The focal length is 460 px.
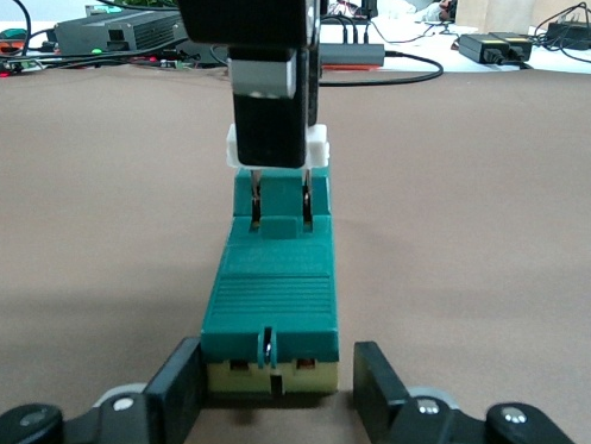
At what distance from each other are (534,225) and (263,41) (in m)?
0.192

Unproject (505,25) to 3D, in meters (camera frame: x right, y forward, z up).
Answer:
(0.451, 0.950, 0.421)

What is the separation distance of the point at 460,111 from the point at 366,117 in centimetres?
9.5

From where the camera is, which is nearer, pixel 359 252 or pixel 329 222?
pixel 329 222

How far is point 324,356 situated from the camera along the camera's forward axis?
0.144 meters

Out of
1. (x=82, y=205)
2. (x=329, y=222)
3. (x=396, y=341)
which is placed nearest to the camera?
(x=396, y=341)

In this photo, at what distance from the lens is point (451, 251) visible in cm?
22.5

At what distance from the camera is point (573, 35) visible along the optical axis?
2.513 ft

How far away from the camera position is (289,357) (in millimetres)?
144

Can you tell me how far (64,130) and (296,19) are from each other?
354 millimetres

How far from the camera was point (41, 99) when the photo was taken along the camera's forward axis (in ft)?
1.646

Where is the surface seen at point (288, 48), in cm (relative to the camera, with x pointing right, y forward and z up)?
(-0.2, 12.2, 4.6)

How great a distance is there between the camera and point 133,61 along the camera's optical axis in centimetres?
64.4

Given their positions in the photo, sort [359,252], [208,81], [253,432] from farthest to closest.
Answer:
[208,81], [359,252], [253,432]

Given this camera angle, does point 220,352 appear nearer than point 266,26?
No

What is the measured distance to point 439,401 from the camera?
0.100 m

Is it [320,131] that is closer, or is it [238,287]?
[238,287]

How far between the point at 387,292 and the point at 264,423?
0.080 m

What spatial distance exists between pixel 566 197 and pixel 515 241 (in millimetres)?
72

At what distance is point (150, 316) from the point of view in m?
0.192

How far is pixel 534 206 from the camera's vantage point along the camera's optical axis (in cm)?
26.4

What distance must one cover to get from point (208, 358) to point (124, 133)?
0.990 feet

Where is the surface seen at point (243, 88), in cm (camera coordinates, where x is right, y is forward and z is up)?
(-1.6, 14.1, 4.1)
